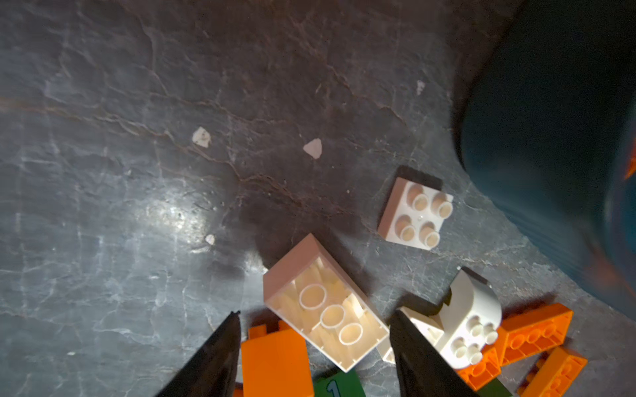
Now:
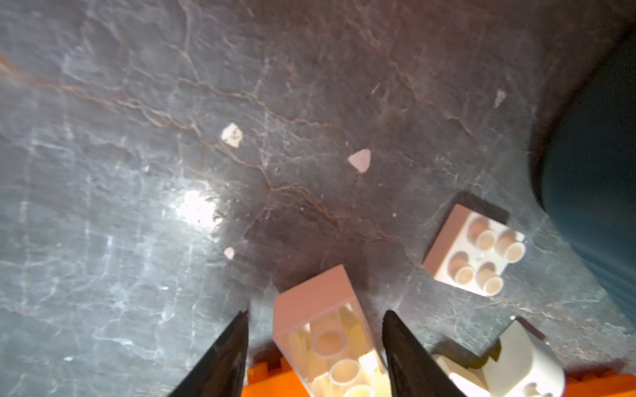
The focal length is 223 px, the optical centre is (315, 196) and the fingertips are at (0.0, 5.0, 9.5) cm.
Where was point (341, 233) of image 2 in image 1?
[305, 212]
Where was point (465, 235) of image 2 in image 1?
[405, 201]
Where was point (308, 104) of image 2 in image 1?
[264, 105]
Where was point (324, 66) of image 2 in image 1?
[273, 74]
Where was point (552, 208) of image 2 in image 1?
[472, 173]
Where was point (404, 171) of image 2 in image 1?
[351, 154]
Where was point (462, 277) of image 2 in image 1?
[406, 235]
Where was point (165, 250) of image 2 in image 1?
[152, 243]
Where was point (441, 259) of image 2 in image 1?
[389, 223]
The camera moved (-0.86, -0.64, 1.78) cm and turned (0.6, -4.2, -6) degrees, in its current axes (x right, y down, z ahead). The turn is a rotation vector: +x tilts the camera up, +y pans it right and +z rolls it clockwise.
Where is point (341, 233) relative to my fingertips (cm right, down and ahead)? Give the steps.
In image 1: (305, 212)
Lens distortion: small
Corrected for the turn = (305, 212) rotated by (-0.6, 4.2, 6) degrees = (320, 214)
Shift in x = 320 - 341 = -21 px
Pixels from centre = 320 - 315 = 5 px
Depth = (focal length × move right - pixels from centre × move ahead) / shift = (223 × (-0.86) - 5 × 1.78) / (-21) = (-191.78 - 8.9) / (-21) = -200.68 / (-21) = 9.6 cm
Right of the camera = (x - centre x) × depth / focal length = (341 - 315) × 9.6 / 223 = 1.1 cm
Down from the camera = (y - centre y) × depth / focal length = (233 - 196) × 9.6 / 223 = 1.6 cm
Offset = (right, down, depth) - fingertips = (1.1, 1.6, 9.6) - (0.0, 5.0, 9.5) = (1.1, -3.4, 0.1) cm
Between the fingers? no
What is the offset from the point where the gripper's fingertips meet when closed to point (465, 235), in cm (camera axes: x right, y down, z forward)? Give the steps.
In image 1: (405, 201)
Lens distortion: small
Corrected for the turn = (405, 201) rotated by (-0.6, 4.2, 6) degrees = (423, 214)
Shift in x = 423 - 465 = -42 px
Pixels from centre = 423 - 315 = 108 px
Depth = (focal length × move right - pixels from centre × move ahead) / shift = (223 × (-0.86) - 108 × 1.78) / (-42) = (-191.78 - 192.24) / (-42) = -384.02 / (-42) = 9.1 cm
Right of the camera = (x - centre x) × depth / focal length = (465 - 315) × 9.1 / 223 = 6.1 cm
Down from the camera = (y - centre y) × depth / focal length = (235 - 196) × 9.1 / 223 = 1.6 cm
Offset = (right, down, depth) - fingertips = (6.1, 1.6, 9.1) - (0.0, 5.0, 9.5) = (6.1, -3.4, -0.4) cm
Between the fingers? no
